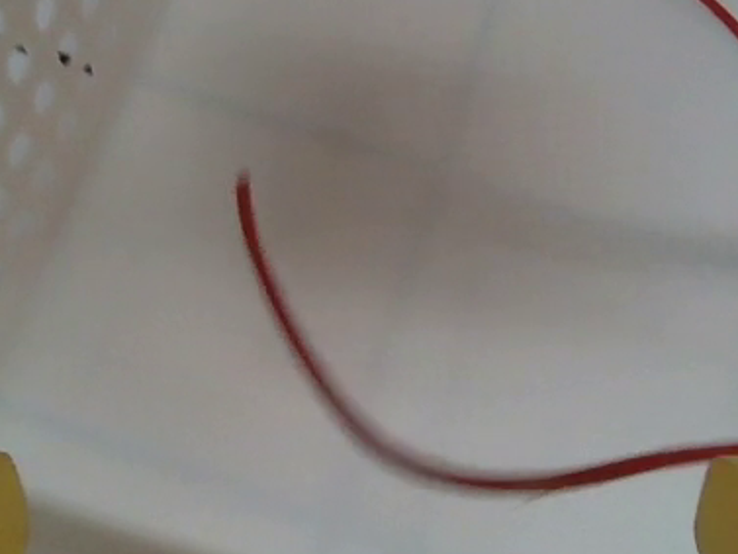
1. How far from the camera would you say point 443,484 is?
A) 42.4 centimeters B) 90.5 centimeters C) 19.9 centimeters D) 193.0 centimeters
C
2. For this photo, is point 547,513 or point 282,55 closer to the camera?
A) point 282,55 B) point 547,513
B
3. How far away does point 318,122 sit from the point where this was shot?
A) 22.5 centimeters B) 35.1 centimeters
A
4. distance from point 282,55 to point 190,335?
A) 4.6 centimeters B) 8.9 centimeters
B
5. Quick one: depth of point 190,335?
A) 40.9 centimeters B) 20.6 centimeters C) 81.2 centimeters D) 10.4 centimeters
B
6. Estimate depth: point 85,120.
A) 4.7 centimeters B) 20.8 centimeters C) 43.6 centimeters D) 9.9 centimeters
B
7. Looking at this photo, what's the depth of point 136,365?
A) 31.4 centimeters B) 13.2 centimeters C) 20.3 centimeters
C
